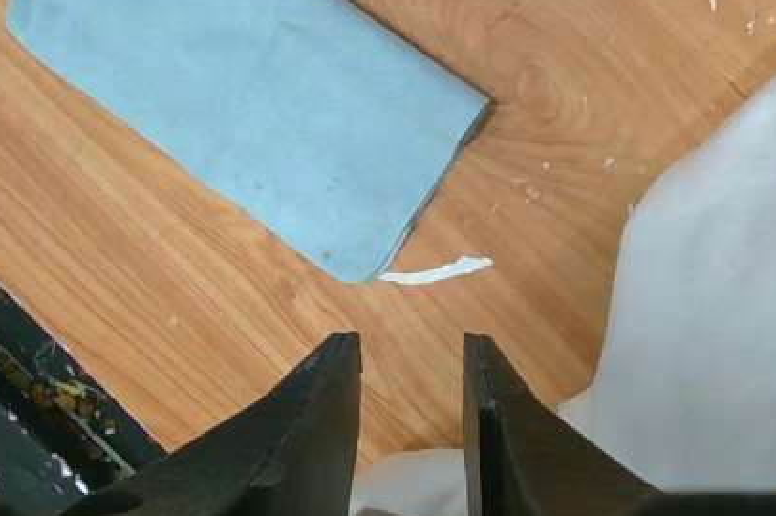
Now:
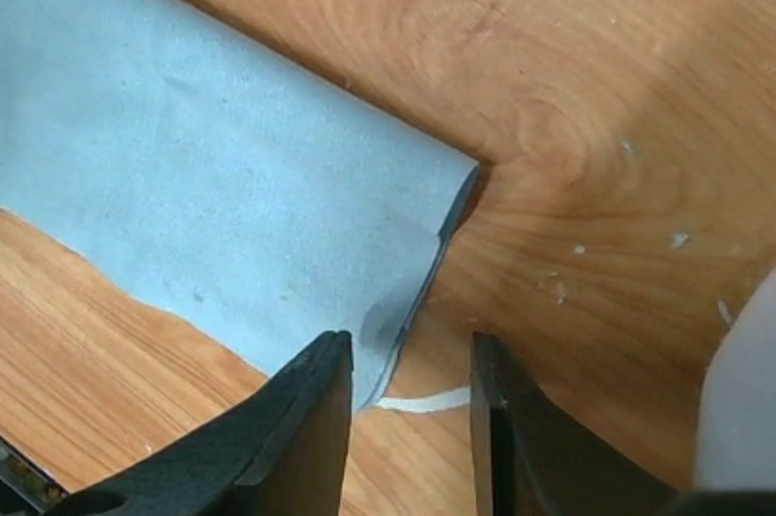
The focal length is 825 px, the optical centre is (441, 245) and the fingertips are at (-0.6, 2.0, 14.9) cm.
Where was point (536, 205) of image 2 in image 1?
[522, 133]
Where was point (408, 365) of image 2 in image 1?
[410, 246]
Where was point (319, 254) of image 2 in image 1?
[363, 157]
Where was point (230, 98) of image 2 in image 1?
[328, 38]
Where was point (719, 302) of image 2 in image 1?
[628, 205]
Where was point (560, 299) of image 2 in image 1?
[528, 199]
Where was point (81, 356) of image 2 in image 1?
[134, 238]
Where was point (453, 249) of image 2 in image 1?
[461, 161]
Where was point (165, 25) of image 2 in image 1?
out of view
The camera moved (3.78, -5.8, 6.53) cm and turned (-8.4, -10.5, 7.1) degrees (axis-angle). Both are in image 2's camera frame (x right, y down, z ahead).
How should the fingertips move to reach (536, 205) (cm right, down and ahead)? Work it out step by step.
In image 1: (522, 133)
Lens distortion: small
Without the rotation = (522, 133) rotated by (8.4, 10.5, -7.1) degrees = (661, -20)
Disparity in y = -20 − 205 = -225 px
Pixels from centre = -20 − 245 = -265 px
Depth = (focal length × move down − pixels from centre × move ahead) / disparity = (825 × (-5.8) − (-265) × 6.53) / (-225) = (-4785 − (-1730.45)) / (-225) = -3054.55 / (-225) = 13.6 cm
Right of the camera = (x − centre x) × depth / focal length = (536 − 441) × 13.6 / 825 = 1.6 cm
Down from the camera = (y − centre y) × depth / focal length = (205 − 245) × 13.6 / 825 = -0.7 cm
Offset = (right, down, depth) − fingertips = (1.6, -0.7, 13.6) − (-0.6, 2.0, 14.9) = (2.2, -2.7, -1.3) cm
Between the fingers? no
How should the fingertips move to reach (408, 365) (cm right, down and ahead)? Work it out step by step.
In image 1: (410, 246)
Lens distortion: small
Without the rotation = (410, 246) rotated by (8.4, 10.5, -7.1) degrees = (555, 118)
Disparity in y = 118 − 365 = -247 px
Pixels from centre = 118 − 245 = -127 px
Depth = (focal length × move down − pixels from centre × move ahead) / disparity = (825 × (-5.8) − (-127) × 6.53) / (-247) = (-4785 − (-829.31)) / (-247) = -3955.69 / (-247) = 16.0 cm
Right of the camera = (x − centre x) × depth / focal length = (408 − 441) × 16.0 / 825 = -0.6 cm
Down from the camera = (y − centre y) × depth / focal length = (365 − 245) × 16.0 / 825 = 2.3 cm
Offset = (right, down, depth) − fingertips = (-0.6, 2.3, 16.0) − (-0.6, 2.0, 14.9) = (0.0, 0.3, 1.1) cm
Between the fingers? maybe
